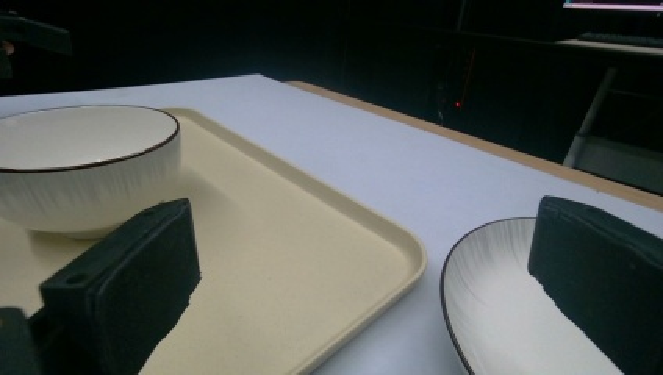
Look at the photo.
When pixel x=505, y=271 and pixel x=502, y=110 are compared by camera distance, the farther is pixel x=502, y=110.
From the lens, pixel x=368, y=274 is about 8.0 inches away.
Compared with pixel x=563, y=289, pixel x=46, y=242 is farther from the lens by 5.1 inches.
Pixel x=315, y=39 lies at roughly 53.6 inches from the camera.
